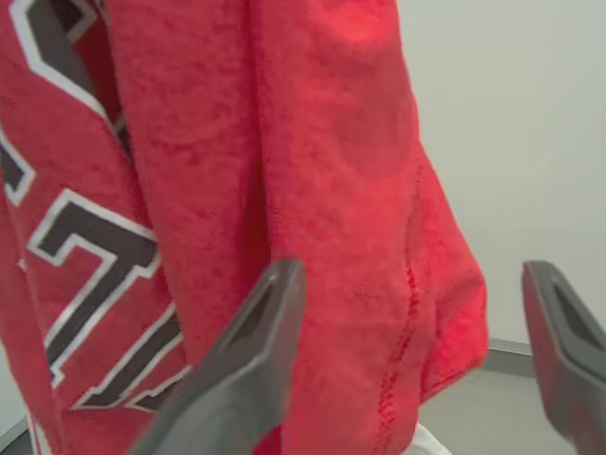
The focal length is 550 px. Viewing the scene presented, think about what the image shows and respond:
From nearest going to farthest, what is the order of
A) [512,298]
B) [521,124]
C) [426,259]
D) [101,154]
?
1. [101,154]
2. [426,259]
3. [521,124]
4. [512,298]

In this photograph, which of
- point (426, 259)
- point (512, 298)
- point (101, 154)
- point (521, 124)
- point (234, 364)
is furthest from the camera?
point (512, 298)

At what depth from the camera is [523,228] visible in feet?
2.203

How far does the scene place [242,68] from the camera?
12.7 centimetres

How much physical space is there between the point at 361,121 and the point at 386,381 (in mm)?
72

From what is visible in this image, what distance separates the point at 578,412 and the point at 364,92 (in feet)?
0.297

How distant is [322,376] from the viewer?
0.137 m

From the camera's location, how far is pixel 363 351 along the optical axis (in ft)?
0.473

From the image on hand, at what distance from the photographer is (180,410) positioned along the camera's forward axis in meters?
0.080

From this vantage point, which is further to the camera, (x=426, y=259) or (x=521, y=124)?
(x=521, y=124)

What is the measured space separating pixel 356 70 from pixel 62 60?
0.206ft

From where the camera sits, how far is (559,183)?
627mm

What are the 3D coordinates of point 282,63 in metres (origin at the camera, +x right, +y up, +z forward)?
(-0.004, 0.037, 0.125)

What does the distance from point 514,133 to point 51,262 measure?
23.63 inches

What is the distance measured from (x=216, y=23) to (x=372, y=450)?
0.384 feet

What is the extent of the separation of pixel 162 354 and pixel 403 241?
2.72 inches

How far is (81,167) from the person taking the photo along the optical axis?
12.2 cm

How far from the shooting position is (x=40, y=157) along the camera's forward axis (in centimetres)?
12.1

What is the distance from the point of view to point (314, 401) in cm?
13.6

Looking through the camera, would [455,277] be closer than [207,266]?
No

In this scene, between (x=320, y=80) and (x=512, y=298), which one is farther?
(x=512, y=298)

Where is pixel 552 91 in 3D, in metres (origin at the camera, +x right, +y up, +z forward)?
(0.287, 0.158, 0.588)

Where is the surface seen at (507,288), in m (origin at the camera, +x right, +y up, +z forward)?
(0.282, -0.085, 0.716)
